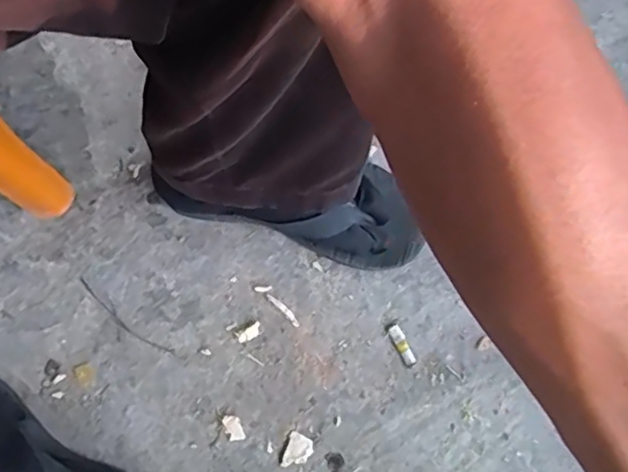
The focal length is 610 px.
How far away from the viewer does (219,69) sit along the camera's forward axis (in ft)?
1.118

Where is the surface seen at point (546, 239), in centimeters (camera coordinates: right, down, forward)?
(6.3, 0.1, 16.6)

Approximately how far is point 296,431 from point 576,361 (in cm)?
44.3

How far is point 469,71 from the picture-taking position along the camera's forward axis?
158 millimetres

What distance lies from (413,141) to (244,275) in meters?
0.473

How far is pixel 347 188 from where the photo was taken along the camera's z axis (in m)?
0.536

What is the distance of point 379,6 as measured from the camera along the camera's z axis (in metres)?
0.169

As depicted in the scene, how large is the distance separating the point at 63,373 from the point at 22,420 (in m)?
0.059

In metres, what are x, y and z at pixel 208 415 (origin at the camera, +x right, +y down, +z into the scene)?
(-0.101, 0.172, 0.590)

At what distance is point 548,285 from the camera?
0.563ft

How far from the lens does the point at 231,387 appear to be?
1.966 feet

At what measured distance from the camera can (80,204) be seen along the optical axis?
0.666 m

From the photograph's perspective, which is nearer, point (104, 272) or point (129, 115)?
point (104, 272)

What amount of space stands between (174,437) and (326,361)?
0.162 m

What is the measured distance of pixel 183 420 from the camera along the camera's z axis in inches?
23.11

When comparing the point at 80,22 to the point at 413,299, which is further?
the point at 413,299

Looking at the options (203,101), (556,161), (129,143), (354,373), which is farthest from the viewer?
(129,143)

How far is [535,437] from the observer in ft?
1.925

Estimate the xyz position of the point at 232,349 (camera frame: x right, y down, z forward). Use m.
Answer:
(-0.081, 0.113, 0.612)

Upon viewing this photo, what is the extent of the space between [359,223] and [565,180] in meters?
0.451

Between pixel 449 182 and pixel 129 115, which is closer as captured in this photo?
pixel 449 182

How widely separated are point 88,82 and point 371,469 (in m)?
0.537

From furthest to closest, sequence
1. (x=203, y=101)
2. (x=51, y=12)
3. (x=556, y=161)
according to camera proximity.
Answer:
(x=203, y=101) → (x=51, y=12) → (x=556, y=161)
